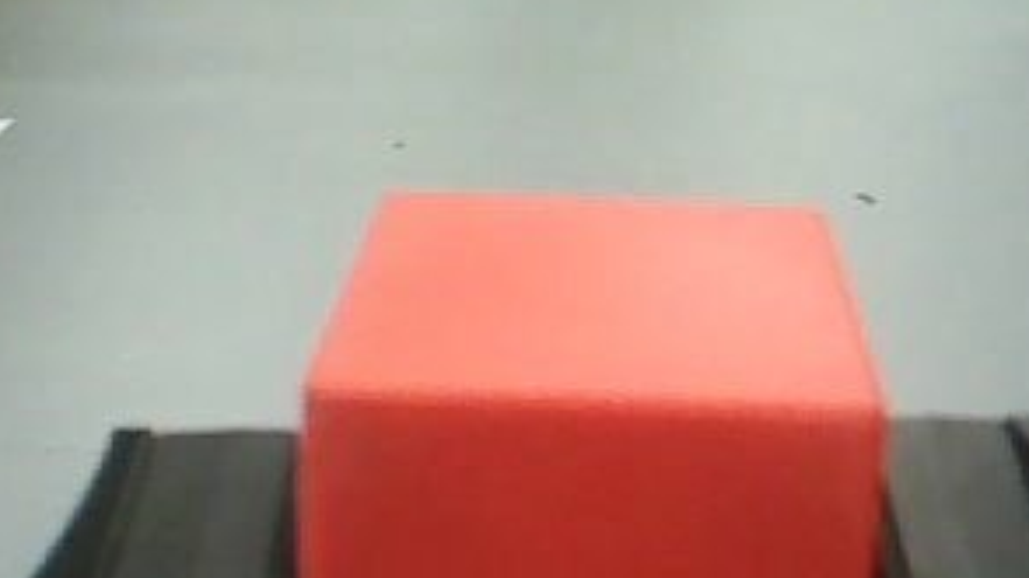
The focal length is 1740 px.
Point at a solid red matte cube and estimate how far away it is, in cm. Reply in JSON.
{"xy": [589, 460], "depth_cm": 10.1}
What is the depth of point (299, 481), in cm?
10.2
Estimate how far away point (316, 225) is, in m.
2.357
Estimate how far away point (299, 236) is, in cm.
233.6
